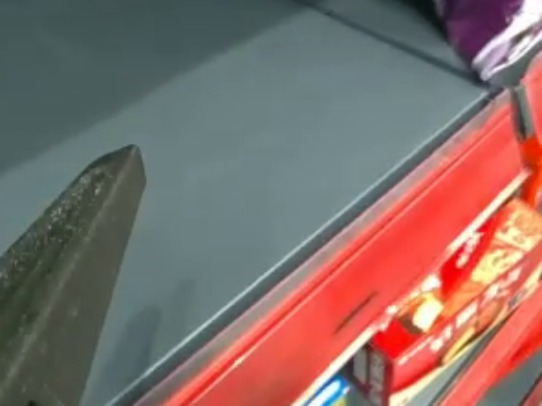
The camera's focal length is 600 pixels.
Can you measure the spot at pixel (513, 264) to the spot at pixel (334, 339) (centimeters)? Approximately 27.4 centimeters.
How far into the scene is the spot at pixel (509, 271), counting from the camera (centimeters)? 41.4 centimeters from the camera.
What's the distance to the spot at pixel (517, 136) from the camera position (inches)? It's 8.9 inches away.
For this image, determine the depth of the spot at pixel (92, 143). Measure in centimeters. The spot at pixel (92, 143) sits about 22.0 centimeters away.
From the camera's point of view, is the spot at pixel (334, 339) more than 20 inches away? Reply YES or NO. NO
